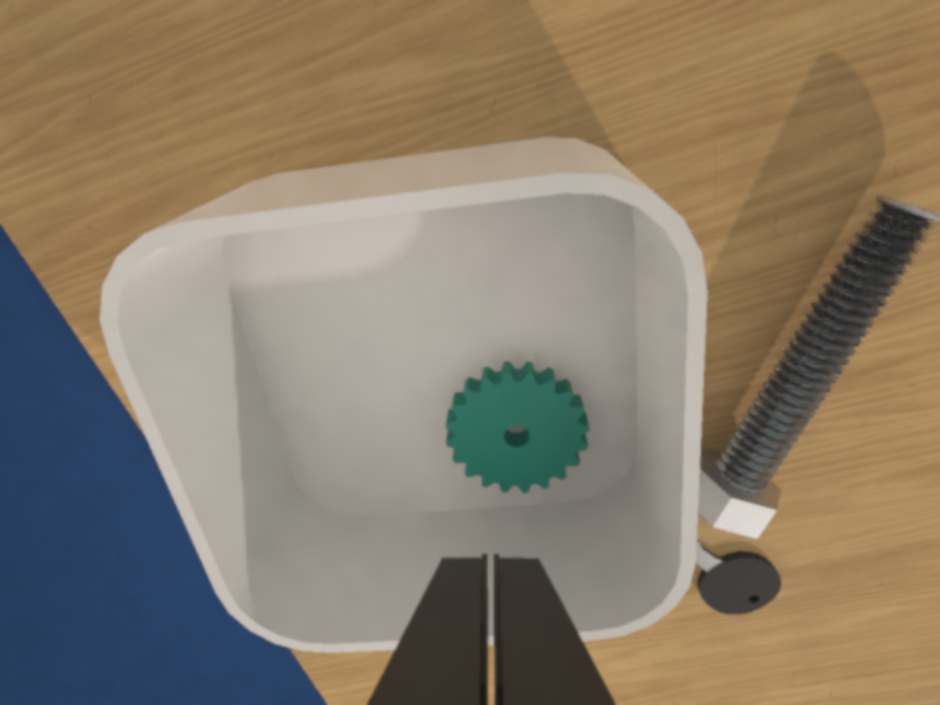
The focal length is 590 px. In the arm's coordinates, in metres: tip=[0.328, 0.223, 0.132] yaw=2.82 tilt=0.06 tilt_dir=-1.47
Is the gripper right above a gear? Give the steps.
Gear: pixel (517, 406)
Going straight down, the gripper lands at: (496, 340)
Gap right in the picture ≈ 0.006 m
Gap up in the picture ≈ -0.018 m
Picture right, in the arm's axes = (cos(yaw), sin(yaw)) = (cos(2.82), sin(2.82)) = (-0.949, 0.316)
Picture up, in the arm's axes = (-sin(yaw), cos(yaw)) = (-0.316, -0.949)
Move = gap right · picture right + gap up · picture up = 0.006 · (-0.949, 0.316) + (-0.018) · (-0.316, -0.949) = (0.000, 0.019) m
Target = tip + move = (0.328, 0.223) + (0.000, 0.019) = (0.328, 0.242) m
Distance to move = √(0.000² + 0.019²) = 0.019 m
Lined up (within 0.02 m)? 0.019 < 0.02, so yes
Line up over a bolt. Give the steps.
Bolt: pixel (808, 370)
Going straight down, the gripper lands at: (496, 340)
Gap right in the picture ≈ 0.085 m
Gap up in the picture ≈ -0.002 m
Picture right, in the arm's axes = (cos(yaw), sin(yaw)) = (cos(2.82), sin(2.82)) = (-0.949, 0.316)
Picture up, in the arm's axes = (-sin(yaw), cos(yaw)) = (-0.316, -0.949)
Move = gap right · picture right + gap up · picture up = 0.085 · (-0.949, 0.316) + (-0.002) · (-0.316, -0.949) = (-0.080, 0.029) m
Target = tip + move = (0.328, 0.223) + (-0.080, 0.029) = (0.248, 0.252) m
Distance to move = √((-0.080)² + 0.029²) = 0.085 m
Lined up already (within 0.02 m)? 0.085 ≥ 0.02, so no
